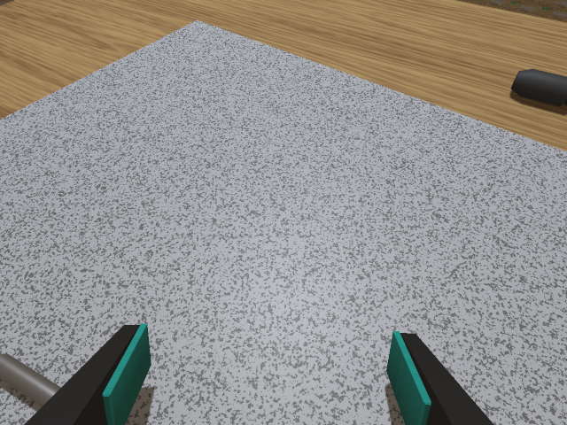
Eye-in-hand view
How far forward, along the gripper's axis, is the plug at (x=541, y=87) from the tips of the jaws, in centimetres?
About 14.5 cm along the axis.
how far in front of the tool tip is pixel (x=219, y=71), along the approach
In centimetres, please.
It's 18.9 cm.
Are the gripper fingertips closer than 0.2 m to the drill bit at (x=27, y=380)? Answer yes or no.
yes
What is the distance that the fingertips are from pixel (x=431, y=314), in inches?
The gap is 2.7 in.
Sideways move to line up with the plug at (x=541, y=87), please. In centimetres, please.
Should be 16.8 cm right.
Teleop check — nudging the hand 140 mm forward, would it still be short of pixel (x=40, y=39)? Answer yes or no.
yes
